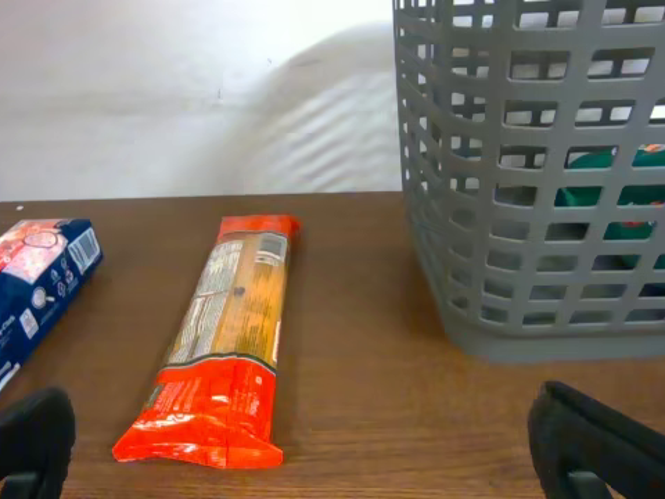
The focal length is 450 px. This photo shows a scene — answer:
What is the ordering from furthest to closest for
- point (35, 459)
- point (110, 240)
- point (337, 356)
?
1. point (110, 240)
2. point (337, 356)
3. point (35, 459)

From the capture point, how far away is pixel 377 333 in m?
0.372

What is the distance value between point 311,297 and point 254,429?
171mm

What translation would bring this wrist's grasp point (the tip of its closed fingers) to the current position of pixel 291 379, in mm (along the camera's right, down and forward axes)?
(-25, 62, 236)

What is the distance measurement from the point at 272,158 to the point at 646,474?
570 mm

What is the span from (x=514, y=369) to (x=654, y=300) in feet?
0.328

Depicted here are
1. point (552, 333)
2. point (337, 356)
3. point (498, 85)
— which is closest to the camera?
point (498, 85)

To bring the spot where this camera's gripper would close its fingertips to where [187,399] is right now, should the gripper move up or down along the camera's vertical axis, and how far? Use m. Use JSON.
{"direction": "down", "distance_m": 0.058}

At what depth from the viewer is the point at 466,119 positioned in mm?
245

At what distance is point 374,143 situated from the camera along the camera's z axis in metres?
0.590

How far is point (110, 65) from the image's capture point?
1.776 ft

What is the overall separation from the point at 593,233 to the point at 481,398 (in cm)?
13.2

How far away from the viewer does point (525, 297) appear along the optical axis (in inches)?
11.37

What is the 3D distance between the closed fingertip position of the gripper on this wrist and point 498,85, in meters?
0.192

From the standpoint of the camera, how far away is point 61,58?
0.538 metres

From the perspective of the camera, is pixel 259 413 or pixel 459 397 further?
pixel 459 397

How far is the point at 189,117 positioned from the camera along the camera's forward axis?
57.3cm

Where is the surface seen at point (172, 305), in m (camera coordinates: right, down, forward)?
(-0.148, 0.052, 0.410)

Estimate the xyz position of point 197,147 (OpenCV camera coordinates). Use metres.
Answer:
(-0.181, -0.136, 0.593)

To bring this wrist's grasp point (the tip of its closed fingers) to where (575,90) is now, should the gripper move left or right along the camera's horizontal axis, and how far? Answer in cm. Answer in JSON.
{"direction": "right", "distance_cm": 11.7}

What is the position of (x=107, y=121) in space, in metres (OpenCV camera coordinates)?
(-0.296, -0.168, 0.575)

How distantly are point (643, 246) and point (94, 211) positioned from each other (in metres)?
0.597

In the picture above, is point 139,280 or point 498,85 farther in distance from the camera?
point 139,280

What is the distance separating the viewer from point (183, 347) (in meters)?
0.314

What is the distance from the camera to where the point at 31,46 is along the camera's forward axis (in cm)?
53.0

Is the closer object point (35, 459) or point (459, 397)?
point (35, 459)

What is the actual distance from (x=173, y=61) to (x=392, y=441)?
49.2 cm
